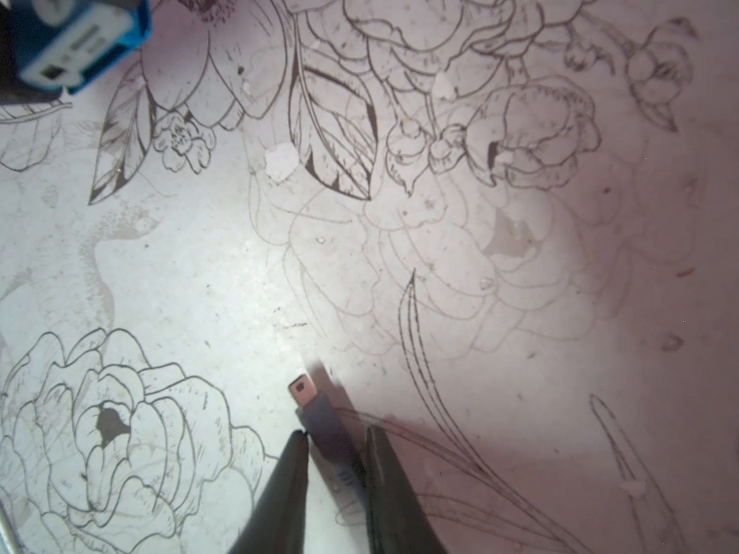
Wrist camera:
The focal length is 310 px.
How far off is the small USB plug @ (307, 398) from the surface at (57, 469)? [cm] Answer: approx 11.5 cm
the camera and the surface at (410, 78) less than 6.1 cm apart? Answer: No
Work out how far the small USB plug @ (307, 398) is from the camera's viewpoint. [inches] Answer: Looks like 3.9 in.
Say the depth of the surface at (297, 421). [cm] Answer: Around 10.1 cm.
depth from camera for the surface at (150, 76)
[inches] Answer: Estimated at 4.0 in.
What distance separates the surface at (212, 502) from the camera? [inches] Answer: It's 4.2 in away.
